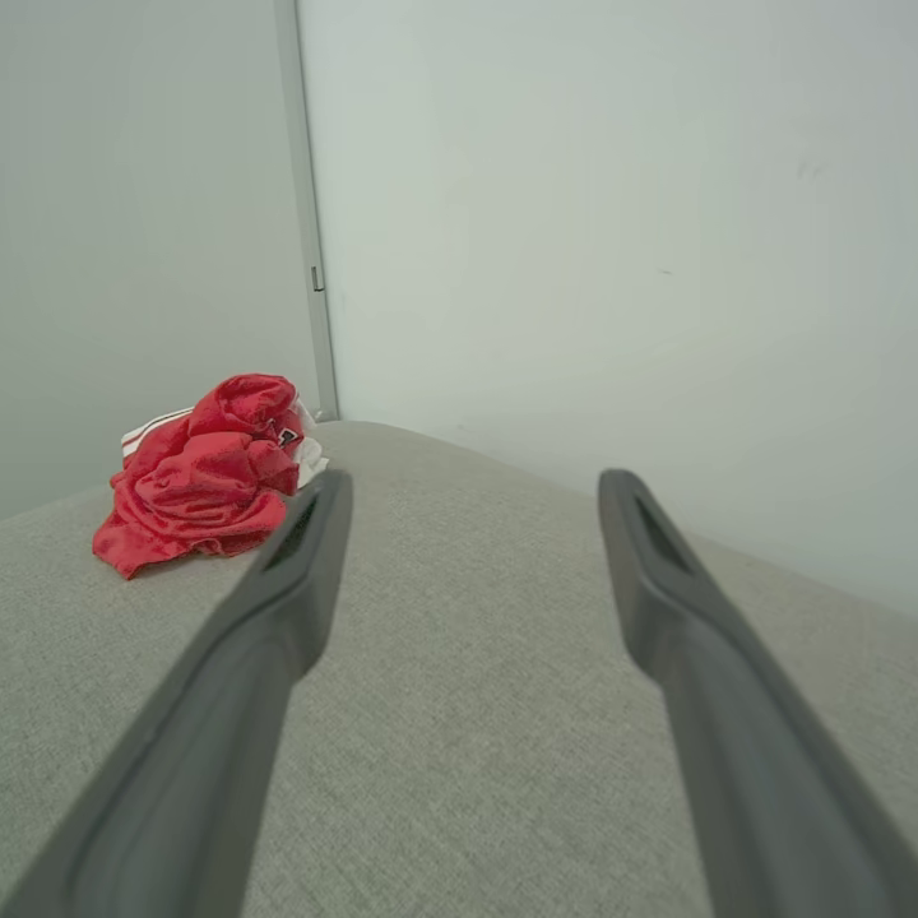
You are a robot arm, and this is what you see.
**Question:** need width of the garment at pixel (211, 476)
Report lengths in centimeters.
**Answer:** 16.5 cm

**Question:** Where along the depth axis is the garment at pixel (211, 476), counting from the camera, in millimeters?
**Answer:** 392 mm

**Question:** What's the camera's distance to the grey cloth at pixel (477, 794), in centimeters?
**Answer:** 24.6 cm

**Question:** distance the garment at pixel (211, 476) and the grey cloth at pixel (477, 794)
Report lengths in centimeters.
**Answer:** 25.3 cm

